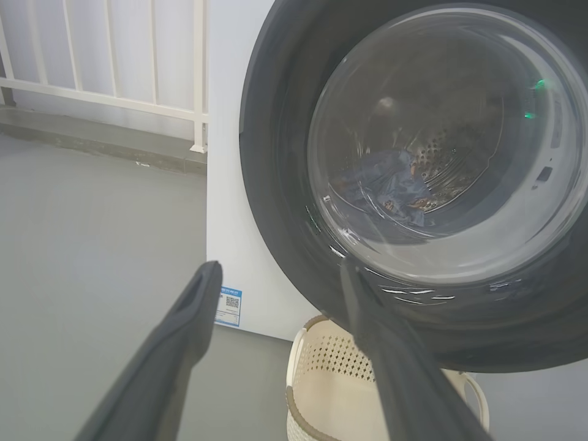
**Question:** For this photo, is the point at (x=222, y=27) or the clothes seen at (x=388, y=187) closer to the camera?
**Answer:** point at (x=222, y=27)

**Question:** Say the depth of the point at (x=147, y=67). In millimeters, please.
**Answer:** 1270

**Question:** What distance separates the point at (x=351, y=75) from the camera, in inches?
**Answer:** 15.9

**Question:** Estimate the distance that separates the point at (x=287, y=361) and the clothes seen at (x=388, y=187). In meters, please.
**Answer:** 0.403

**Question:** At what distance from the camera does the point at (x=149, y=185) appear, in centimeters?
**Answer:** 120.4

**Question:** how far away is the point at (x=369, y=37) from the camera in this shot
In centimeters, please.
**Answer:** 37.0

